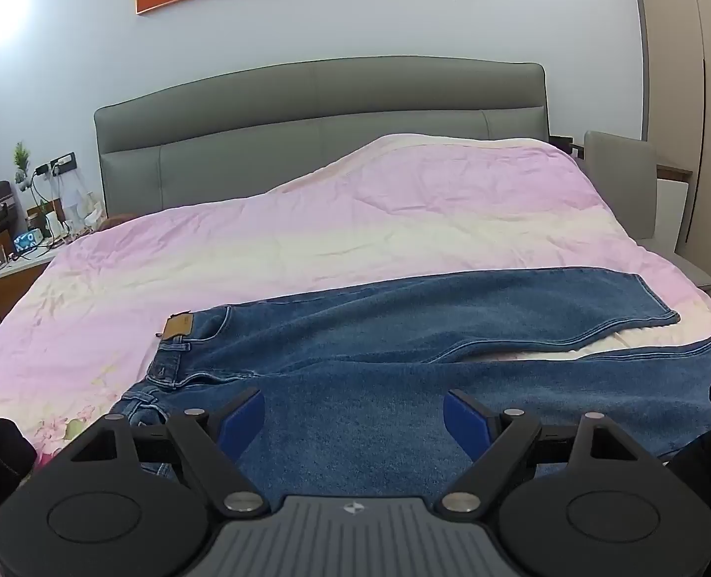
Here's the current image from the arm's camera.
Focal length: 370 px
Find the depth of the spot at pixel column 536, row 244. Give it in m.
Answer:
0.77 meters
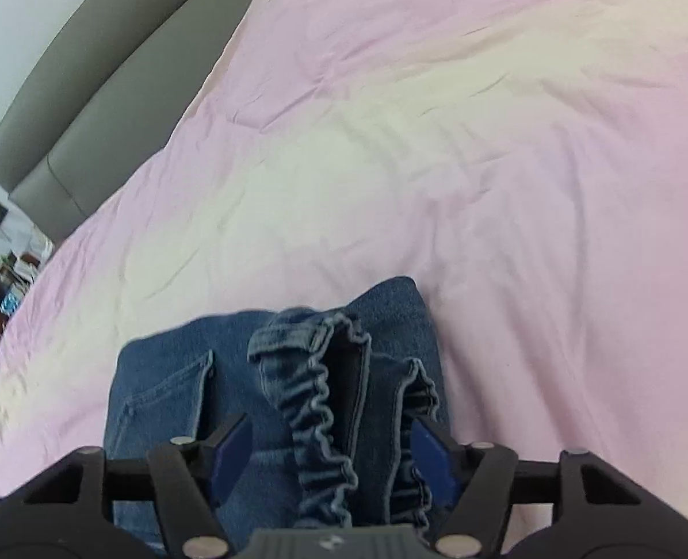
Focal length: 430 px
Find the depth of the spot at pixel column 487, row 247. Give it in m.
Answer:
0.28 meters
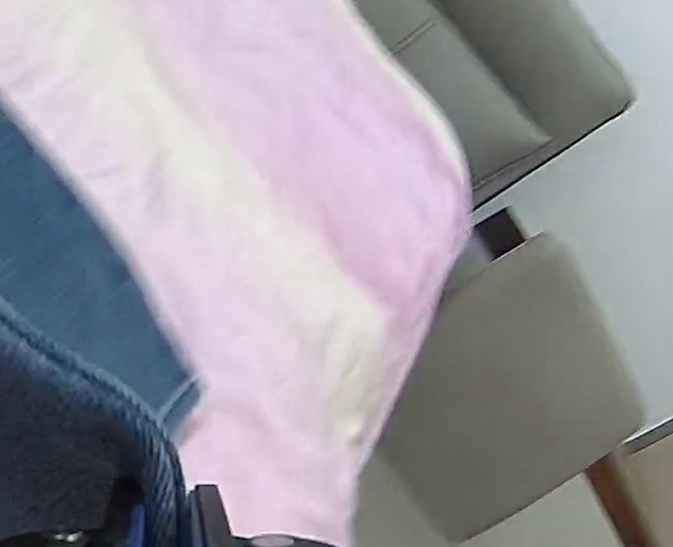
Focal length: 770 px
Find the depth of the spot at pixel column 249, row 149. Give it in m.
Answer:
0.84 meters
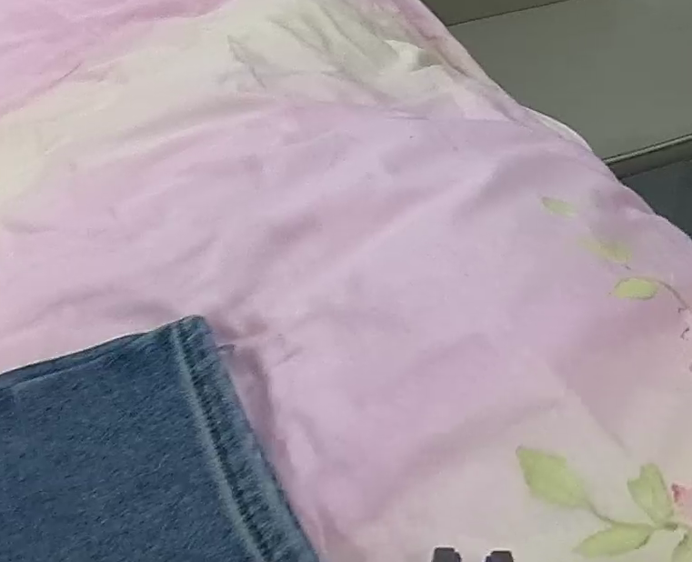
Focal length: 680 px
Find the depth of the spot at pixel column 125, row 520. Give it in m.
Answer:
0.24 meters
